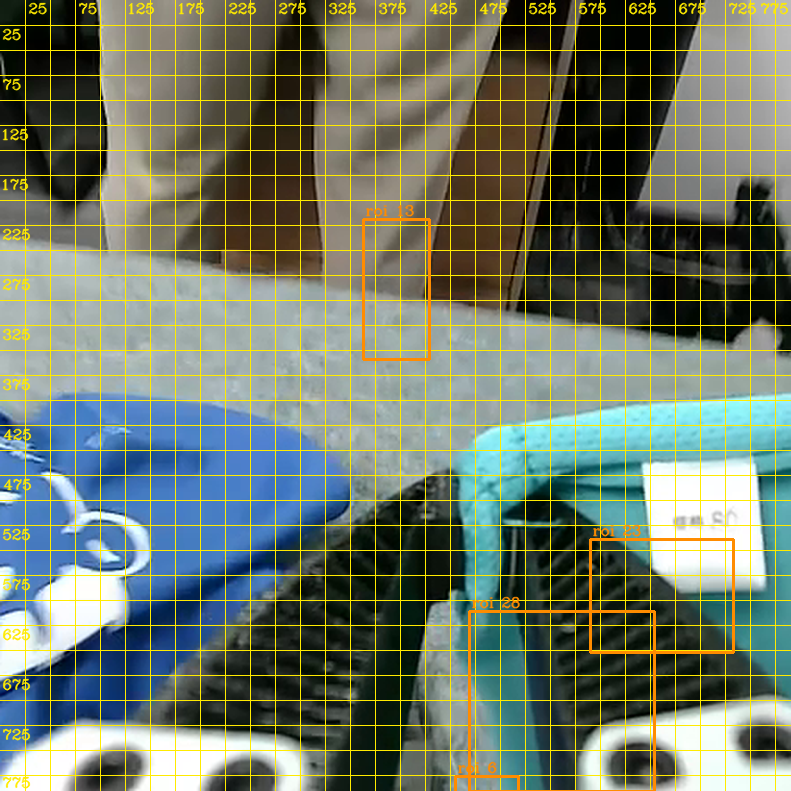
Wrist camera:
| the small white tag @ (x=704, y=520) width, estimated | 1.8 cm. |
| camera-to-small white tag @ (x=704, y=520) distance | 12.9 cm. |
